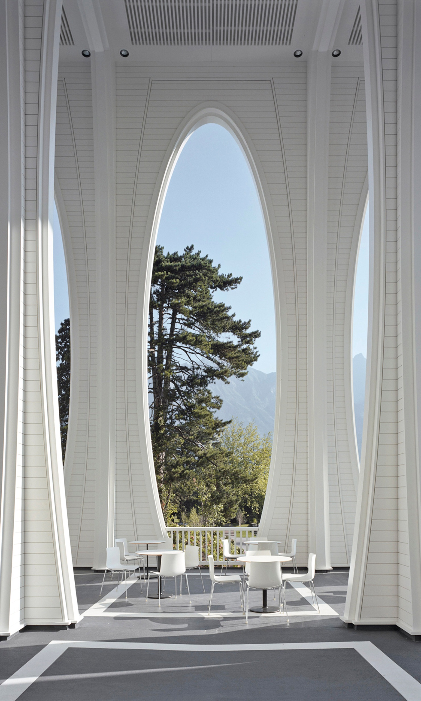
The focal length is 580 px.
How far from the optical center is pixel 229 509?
81.1 ft

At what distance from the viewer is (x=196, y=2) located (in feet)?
27.4

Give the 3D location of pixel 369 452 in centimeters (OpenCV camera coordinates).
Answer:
(152, 98, 551)

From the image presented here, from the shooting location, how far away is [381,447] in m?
5.48

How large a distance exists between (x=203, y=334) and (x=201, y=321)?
1366 mm

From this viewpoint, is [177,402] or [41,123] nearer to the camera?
[41,123]

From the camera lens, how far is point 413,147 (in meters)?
5.49

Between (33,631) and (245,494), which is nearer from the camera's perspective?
(33,631)

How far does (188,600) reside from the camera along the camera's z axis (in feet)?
23.1

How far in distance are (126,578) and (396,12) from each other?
7.99 m

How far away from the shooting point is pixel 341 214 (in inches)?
388

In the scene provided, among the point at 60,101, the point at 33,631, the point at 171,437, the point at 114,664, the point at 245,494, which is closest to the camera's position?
the point at 114,664

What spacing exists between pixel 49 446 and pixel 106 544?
4.37 metres

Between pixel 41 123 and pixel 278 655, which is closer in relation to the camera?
pixel 278 655

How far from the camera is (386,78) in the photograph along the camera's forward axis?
18.7 feet

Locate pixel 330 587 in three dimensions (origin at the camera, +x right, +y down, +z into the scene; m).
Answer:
(1.61, 3.17, 7.72)

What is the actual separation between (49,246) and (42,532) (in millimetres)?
2757

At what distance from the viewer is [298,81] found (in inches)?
388

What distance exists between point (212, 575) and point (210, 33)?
787 cm

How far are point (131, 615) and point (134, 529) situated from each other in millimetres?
3498

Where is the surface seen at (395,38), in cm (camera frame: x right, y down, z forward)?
(182, -307, 568)

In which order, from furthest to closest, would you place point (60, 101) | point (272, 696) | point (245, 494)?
point (245, 494) → point (60, 101) → point (272, 696)

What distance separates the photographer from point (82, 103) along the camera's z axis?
949 cm
